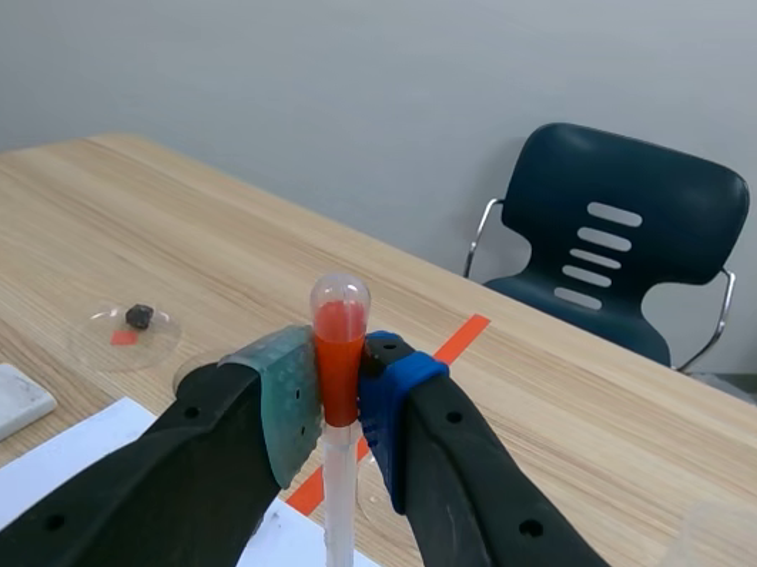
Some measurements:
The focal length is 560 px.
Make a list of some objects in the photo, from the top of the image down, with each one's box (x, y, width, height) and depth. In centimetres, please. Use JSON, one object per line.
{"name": "dark blue chair", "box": [465, 124, 285, 246], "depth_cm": 115.9}
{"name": "clear petri dish", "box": [68, 303, 113, 69], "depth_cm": 48.6}
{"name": "dark brown rock", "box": [125, 303, 29, 28], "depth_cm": 50.6}
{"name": "clear petri dish", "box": [356, 457, 60, 90], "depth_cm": 40.1}

